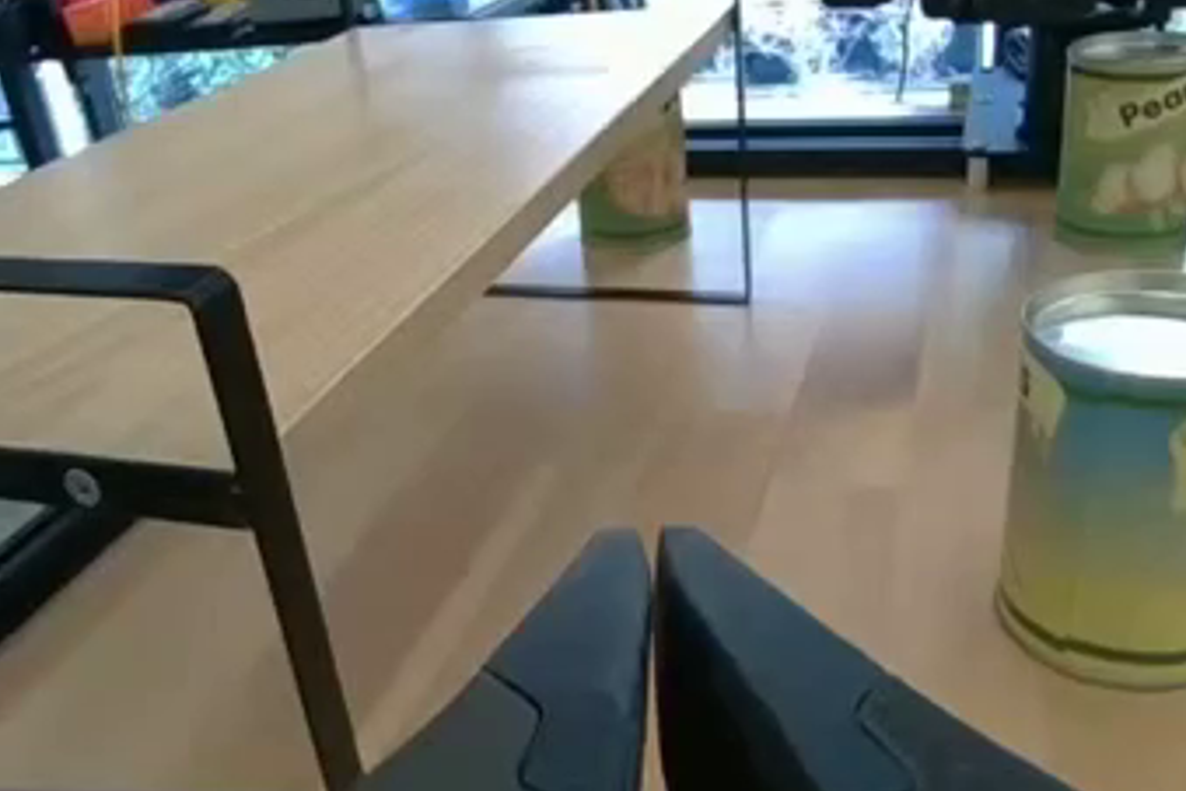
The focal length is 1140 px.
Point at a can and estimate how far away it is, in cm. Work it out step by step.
Location: (1159, 348)
Edge pixels: (1105, 679), (1172, 275)
Span in pixels = √((1172 − 1105)² + (679 − 275)²) = 410 px
True span ≈ 11.5 cm
Distance = focal length × true span ÷ span in pixels = 1140 × 11.5 ÷ 410 = 32.0 cm
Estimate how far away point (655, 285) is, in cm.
61.0
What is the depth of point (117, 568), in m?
0.43
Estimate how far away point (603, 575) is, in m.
0.09
